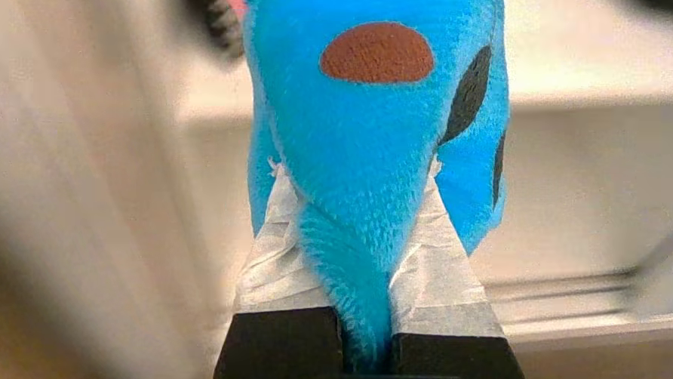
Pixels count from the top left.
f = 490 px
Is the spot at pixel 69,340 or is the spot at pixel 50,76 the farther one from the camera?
The spot at pixel 69,340 is more distant.
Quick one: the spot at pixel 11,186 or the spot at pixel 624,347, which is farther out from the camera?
I think the spot at pixel 624,347.
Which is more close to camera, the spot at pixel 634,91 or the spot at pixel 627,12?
The spot at pixel 634,91 is in front.
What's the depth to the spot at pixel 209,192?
The camera is 22.8 in from the spot at pixel 209,192.
